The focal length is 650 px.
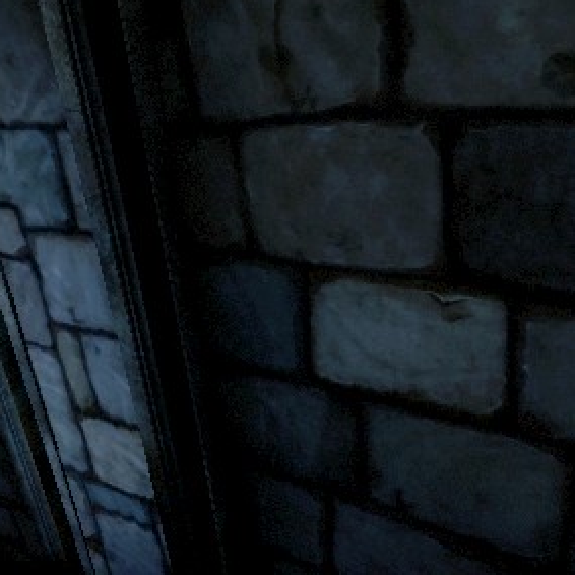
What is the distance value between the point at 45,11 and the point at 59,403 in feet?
5.81

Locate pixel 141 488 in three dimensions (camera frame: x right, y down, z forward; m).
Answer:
(-0.68, 0.90, 2.98)

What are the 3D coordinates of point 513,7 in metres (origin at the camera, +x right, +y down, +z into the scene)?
(0.46, -0.59, 1.41)

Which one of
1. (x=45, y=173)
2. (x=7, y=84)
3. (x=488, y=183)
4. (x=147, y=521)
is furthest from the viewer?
(x=147, y=521)

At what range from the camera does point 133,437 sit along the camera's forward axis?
2.78m

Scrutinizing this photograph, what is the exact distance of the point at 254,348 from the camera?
2220mm

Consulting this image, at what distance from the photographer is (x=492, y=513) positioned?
2180mm

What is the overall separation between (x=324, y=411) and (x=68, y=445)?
145cm

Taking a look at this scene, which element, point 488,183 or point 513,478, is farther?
point 513,478

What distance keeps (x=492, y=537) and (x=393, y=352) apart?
0.69m

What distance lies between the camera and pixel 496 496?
84.2 inches

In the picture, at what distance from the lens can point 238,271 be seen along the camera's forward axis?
2067 millimetres

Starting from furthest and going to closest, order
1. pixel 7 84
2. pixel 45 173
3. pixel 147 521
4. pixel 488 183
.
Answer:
pixel 147 521 > pixel 45 173 > pixel 7 84 > pixel 488 183

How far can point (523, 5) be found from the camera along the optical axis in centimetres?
140

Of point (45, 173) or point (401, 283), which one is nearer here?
point (401, 283)

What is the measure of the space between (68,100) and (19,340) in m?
1.25

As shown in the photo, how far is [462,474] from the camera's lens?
7.05ft

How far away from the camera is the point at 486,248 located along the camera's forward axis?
5.65ft

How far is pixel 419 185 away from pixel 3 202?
158 cm

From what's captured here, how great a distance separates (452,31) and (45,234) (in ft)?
5.27

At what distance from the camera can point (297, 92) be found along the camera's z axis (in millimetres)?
1687

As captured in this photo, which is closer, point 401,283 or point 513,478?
point 401,283

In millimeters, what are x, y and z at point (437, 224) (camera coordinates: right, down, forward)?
(370, -170, 1742)
